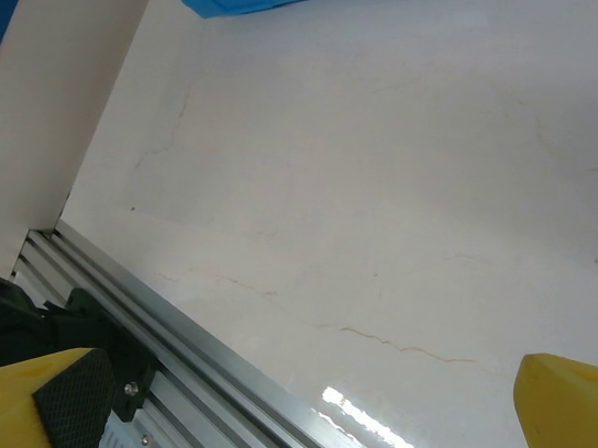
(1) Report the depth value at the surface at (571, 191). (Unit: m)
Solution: 0.250 meters
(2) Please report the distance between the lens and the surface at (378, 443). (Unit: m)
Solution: 0.284 meters
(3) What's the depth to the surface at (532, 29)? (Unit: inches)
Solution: 11.2 inches
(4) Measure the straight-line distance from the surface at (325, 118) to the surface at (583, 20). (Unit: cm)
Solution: 19.5 centimeters
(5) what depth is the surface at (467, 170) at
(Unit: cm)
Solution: 29.0 centimeters
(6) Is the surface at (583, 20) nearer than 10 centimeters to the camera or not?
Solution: no
